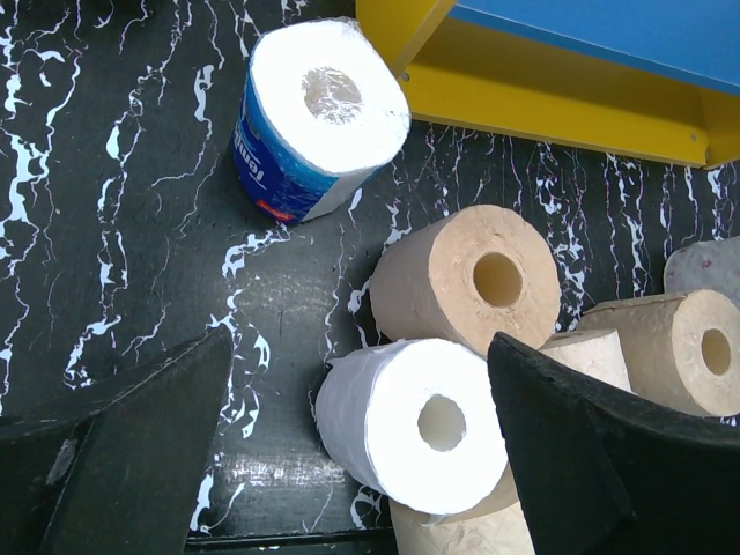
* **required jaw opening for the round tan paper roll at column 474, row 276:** 0.094 m
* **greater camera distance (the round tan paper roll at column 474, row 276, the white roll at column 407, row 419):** the round tan paper roll
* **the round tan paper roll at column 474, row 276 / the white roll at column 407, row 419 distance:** 0.118 m
